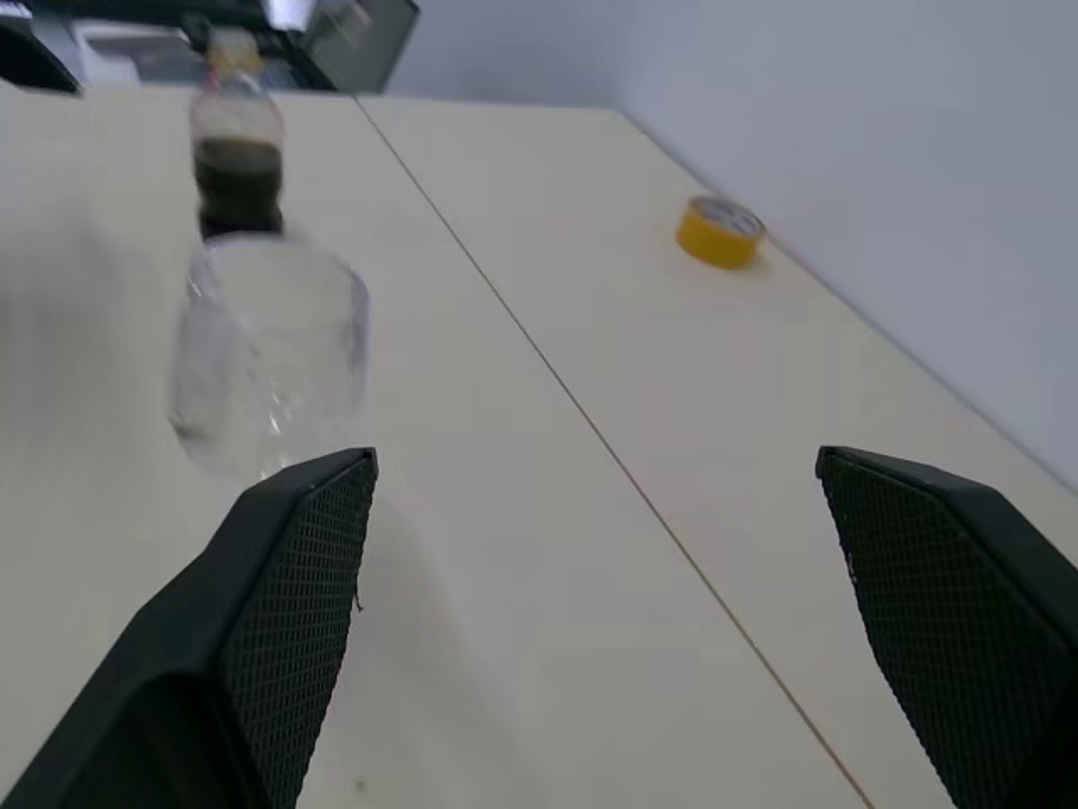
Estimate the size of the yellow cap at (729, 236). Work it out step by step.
Real size ≈ 7.5 cm
Opposite edges: (684, 217), (755, 248)
Apparent size = √((755 − 684)² + (248 − 217)²) = 77 px
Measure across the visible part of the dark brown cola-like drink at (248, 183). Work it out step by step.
Real size ≈ 5.2 cm
Opposite edges: (199, 188), (281, 181)
Apparent size = √((281 − 199)² + (188 − 181)²) = 82 px
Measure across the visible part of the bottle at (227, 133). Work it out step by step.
Real size ≈ 5.5 cm
Opposite edges: (191, 133), (282, 133)
Apparent size = 282 − 191 = 91 px
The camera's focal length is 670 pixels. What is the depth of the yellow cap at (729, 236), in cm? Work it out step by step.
Depth = focal length × real size ÷ apparent size = 670 × 7.5 ÷ 77 = 65.3 cm
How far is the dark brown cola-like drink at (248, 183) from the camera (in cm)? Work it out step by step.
Depth = focal length × real size ÷ apparent size = 670 × 5.2 ÷ 82 = 42.5 cm
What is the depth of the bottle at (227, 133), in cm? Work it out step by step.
Depth = focal length × real size ÷ apparent size = 670 × 5.5 ÷ 91 = 40.5 cm
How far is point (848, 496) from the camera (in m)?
0.095
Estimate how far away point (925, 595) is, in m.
0.076
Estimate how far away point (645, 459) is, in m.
0.432
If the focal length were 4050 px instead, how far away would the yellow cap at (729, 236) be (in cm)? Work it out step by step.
Depth = focal length × real size ÷ apparent size = 4050 × 7.5 ÷ 77 = 394.5 cm
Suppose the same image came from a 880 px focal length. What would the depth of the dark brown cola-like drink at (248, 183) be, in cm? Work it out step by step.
Depth = focal length × real size ÷ apparent size = 880 × 5.2 ÷ 82 = 55.8 cm
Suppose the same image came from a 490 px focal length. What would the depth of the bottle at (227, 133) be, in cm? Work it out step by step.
Depth = focal length × real size ÷ apparent size = 490 × 5.5 ÷ 91 = 29.6 cm
